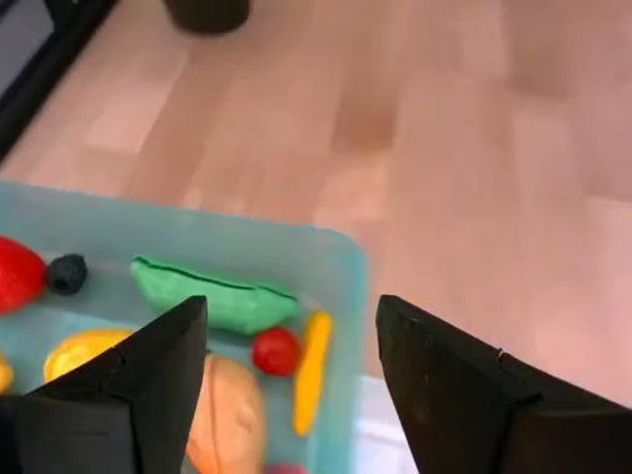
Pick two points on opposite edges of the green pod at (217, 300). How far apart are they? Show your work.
True size ~ 8.5 cm
Endpoints: (137, 282), (289, 317)
Apparent size = sqrt((289 - 137)**2 + (317 - 282)**2) = 156 px
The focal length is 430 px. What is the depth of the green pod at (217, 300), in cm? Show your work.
Depth = focal length * true size / apparent size = 430 * 8.5 / 156 = 23.4 cm
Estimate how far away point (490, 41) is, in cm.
39.8
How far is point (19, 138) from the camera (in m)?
0.333
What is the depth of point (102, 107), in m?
0.352
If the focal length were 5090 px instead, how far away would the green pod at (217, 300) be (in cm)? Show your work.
Depth = focal length * true size / apparent size = 5090 * 8.5 / 156 = 277.3 cm
